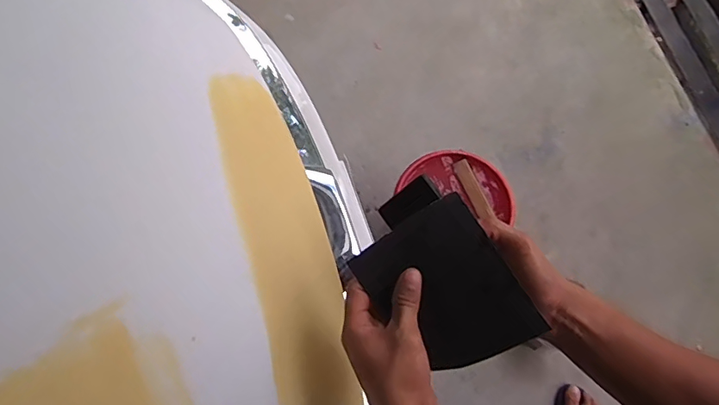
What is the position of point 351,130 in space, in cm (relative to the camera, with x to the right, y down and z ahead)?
(-2.4, -21.2, 144.2)

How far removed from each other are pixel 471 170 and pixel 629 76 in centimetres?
80.7

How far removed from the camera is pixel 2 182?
0.555 m

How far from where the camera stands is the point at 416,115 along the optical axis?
148.8 centimetres

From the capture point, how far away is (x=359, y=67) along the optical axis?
1512 mm

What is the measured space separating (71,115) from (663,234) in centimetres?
144.0

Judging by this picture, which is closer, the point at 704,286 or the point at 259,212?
the point at 259,212

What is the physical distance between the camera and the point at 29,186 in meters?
0.563

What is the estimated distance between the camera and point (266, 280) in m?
0.480

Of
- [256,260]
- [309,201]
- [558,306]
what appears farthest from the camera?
[309,201]

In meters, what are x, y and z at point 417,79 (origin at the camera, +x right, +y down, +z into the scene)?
(0.180, -0.380, 1.516)

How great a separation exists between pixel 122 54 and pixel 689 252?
1.462 meters

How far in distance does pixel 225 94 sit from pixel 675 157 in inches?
55.03

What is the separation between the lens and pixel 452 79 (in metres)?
1.527

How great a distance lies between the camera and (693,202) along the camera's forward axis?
1403 millimetres

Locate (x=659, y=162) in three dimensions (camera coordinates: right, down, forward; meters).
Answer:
(0.878, -0.118, 1.436)

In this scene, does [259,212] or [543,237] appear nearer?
[259,212]

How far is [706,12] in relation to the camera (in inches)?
65.31

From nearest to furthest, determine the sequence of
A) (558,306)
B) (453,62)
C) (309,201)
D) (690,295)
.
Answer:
(558,306), (309,201), (690,295), (453,62)

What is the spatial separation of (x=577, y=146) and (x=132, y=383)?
1.346m

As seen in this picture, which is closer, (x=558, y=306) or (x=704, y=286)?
(x=558, y=306)

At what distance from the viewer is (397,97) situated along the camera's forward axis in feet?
4.908

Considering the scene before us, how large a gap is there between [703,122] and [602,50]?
1.234 feet
